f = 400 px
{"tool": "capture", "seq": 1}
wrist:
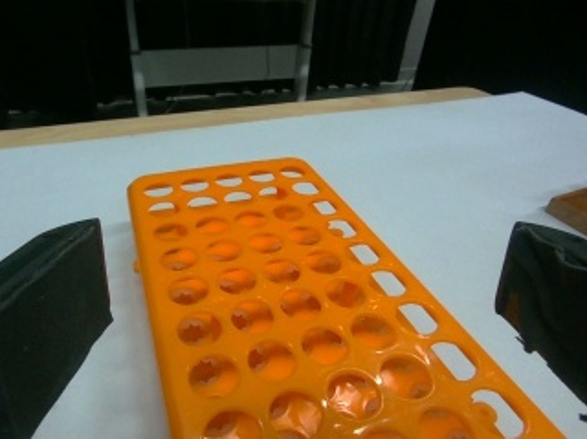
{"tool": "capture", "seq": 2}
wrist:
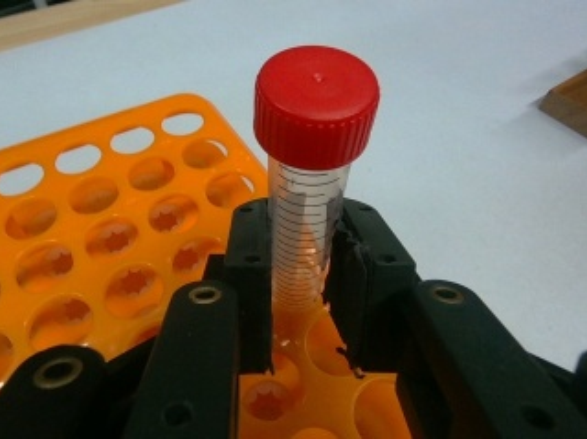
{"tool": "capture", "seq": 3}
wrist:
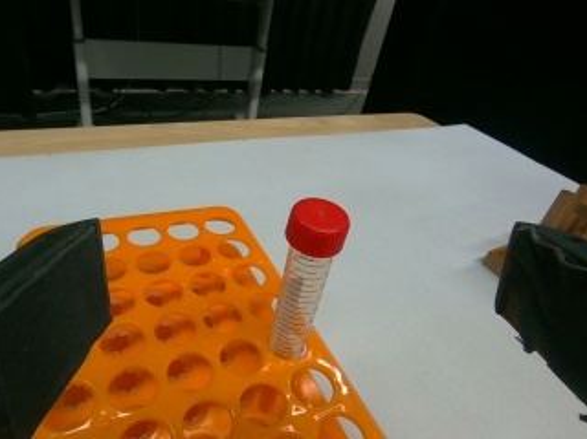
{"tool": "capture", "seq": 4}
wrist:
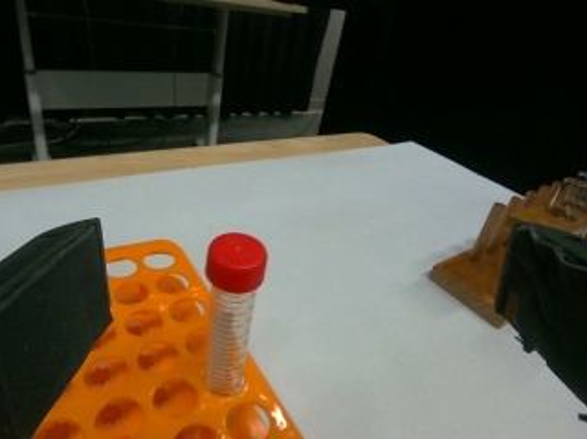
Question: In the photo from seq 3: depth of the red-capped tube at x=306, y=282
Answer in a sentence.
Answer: The red-capped tube at x=306, y=282 lies at roughly 15.0 centimetres from the camera.

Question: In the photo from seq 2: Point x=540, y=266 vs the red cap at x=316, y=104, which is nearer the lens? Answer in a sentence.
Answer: Checking point x=540, y=266 against the red cap at x=316, y=104, the one with less depth is the red cap at x=316, y=104.

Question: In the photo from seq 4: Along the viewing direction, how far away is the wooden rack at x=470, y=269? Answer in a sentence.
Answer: The picture puts the wooden rack at x=470, y=269 at a depth of 35.5 centimetres.

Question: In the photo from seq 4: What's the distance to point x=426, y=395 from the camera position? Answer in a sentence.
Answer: Point x=426, y=395 is at a depth of 25.0 centimetres.

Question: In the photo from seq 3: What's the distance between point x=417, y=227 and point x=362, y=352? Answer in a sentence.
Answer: The 3D distance between point x=417, y=227 and point x=362, y=352 comes to 16.6 centimetres.

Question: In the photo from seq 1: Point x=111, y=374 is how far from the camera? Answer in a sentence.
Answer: The picture puts point x=111, y=374 at a depth of 19.0 centimetres.

